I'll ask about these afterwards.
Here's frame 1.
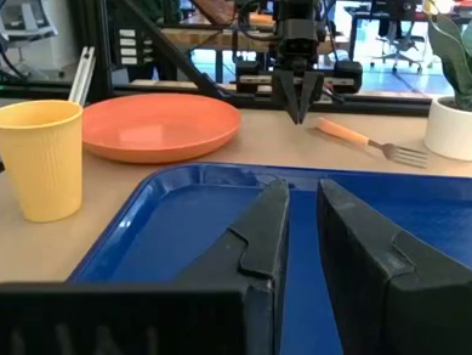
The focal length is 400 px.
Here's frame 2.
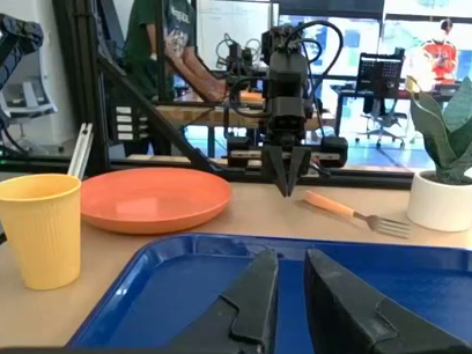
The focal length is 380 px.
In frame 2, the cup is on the left.
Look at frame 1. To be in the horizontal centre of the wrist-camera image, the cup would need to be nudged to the right.
